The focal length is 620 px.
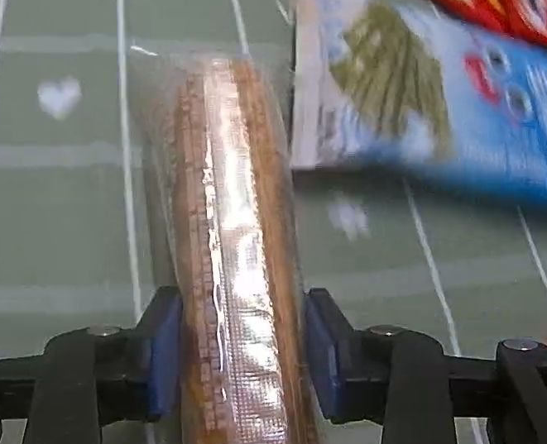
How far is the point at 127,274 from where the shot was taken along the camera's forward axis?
0.18m

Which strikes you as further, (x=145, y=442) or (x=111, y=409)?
(x=145, y=442)

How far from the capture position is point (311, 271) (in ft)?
0.65

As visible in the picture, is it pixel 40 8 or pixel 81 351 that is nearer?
pixel 81 351

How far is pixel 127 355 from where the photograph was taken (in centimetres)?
10.0

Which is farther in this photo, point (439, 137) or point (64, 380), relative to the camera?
point (439, 137)

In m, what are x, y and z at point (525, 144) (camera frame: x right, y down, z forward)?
(0.099, -0.028, 0.227)

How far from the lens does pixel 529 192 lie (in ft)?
0.73

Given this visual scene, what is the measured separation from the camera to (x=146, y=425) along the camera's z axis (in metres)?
0.15

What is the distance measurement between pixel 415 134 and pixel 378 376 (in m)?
0.13

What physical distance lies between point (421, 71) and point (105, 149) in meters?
0.12

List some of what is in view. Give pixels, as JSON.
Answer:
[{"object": "clear-wrapped cracker roll", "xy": [236, 205]}]

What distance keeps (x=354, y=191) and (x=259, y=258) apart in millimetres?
82

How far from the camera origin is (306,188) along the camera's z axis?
211 mm

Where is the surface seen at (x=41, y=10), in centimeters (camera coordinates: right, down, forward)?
(-9.0, -8.1, 21.9)

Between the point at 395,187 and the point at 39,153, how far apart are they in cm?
12.4

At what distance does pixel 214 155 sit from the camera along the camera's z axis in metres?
0.15

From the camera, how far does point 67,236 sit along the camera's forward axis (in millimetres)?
180
